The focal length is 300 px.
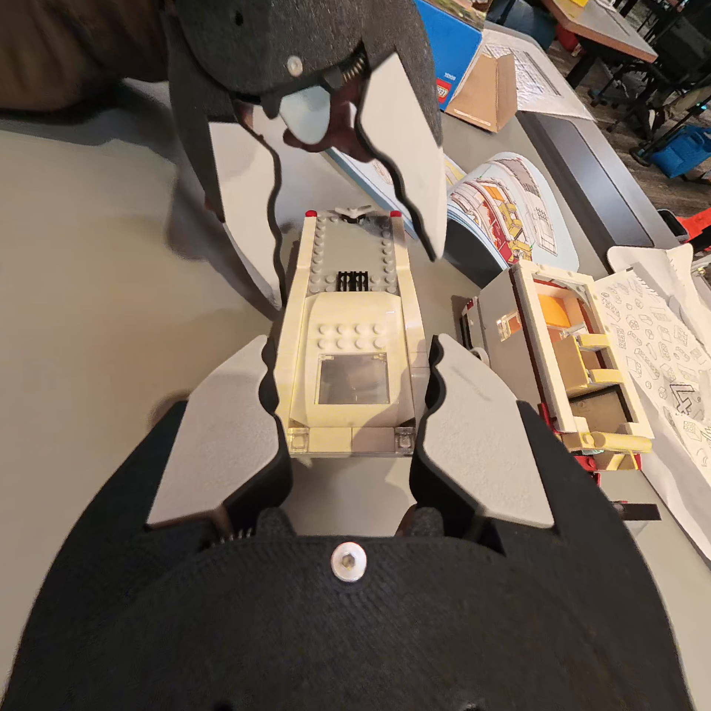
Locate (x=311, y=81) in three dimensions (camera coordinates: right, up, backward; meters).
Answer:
(-0.019, 0.121, -0.131)

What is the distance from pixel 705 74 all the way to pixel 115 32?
430.8cm

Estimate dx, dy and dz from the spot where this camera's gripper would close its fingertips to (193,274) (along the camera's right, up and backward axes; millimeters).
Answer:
(-109, 46, -57)

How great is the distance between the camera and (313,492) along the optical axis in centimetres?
17.0

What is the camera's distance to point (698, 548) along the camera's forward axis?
0.750 ft

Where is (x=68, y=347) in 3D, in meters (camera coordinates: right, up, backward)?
(-0.157, 0.004, -0.164)

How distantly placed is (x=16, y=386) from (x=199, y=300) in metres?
0.097

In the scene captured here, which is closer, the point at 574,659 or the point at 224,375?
the point at 574,659

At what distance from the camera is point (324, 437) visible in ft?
0.365

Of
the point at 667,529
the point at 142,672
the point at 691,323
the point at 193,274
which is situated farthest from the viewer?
the point at 691,323

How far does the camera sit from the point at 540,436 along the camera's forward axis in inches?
3.04

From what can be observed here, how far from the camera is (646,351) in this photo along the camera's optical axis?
285mm

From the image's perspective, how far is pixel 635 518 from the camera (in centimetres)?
15.0

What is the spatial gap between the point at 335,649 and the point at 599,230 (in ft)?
1.625

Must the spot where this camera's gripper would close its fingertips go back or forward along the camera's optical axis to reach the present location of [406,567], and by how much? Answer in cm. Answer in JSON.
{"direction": "back", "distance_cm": 9.5}

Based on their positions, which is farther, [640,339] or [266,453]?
[640,339]

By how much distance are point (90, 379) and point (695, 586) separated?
421mm

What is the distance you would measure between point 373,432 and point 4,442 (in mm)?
175

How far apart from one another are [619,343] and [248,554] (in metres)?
0.349

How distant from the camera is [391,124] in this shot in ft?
0.447

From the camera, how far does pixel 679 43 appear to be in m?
2.432

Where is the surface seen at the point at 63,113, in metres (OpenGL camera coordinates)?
(-0.217, 0.180, -0.222)

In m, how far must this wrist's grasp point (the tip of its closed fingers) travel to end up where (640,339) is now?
0.316

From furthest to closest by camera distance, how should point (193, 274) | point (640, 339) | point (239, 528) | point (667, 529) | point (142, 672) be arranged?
point (640, 339), point (667, 529), point (193, 274), point (239, 528), point (142, 672)

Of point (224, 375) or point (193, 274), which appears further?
point (193, 274)

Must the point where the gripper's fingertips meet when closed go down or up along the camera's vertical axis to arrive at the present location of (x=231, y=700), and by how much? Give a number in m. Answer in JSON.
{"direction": "down", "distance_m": 0.051}

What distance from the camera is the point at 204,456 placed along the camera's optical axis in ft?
0.237
